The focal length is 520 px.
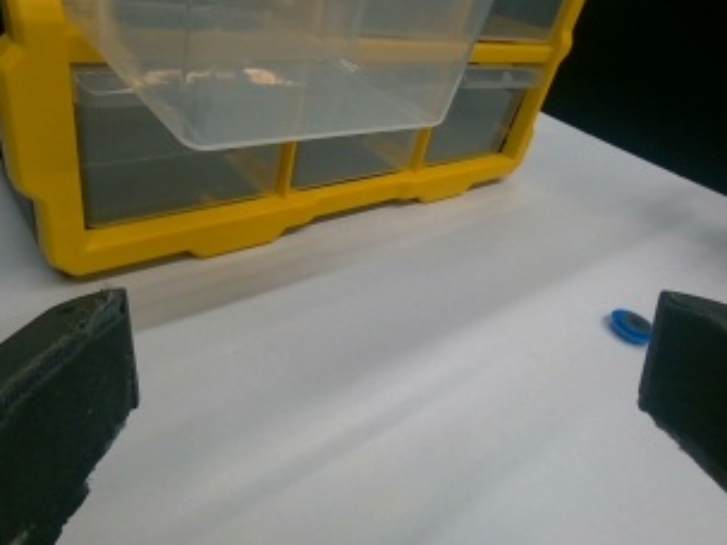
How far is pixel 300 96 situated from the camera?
163 mm

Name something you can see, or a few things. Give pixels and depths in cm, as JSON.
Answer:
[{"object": "organizer", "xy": [194, 211], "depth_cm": 28.7}, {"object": "small blue disc", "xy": [627, 323], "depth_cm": 32.8}]

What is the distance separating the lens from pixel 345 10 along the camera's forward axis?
155 mm

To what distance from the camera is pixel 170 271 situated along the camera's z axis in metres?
0.280

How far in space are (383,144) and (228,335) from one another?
183 mm

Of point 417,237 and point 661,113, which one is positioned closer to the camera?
point 417,237

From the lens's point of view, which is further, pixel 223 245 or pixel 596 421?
pixel 223 245

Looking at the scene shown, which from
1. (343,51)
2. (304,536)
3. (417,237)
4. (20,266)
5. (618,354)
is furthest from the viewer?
(417,237)

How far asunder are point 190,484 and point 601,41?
826 mm

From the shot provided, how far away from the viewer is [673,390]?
0.084 m

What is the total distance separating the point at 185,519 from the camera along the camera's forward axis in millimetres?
178

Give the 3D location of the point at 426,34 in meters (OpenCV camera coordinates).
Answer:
(0.022, -0.082, 0.179)

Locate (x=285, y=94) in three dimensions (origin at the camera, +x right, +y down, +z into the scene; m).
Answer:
(-0.024, -0.055, 0.159)

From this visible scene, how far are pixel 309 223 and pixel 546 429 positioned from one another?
194 millimetres

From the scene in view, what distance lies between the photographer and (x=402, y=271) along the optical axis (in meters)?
0.332

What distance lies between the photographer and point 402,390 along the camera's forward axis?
0.251 metres

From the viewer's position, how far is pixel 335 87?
0.557 feet

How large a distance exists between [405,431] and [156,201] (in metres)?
0.172
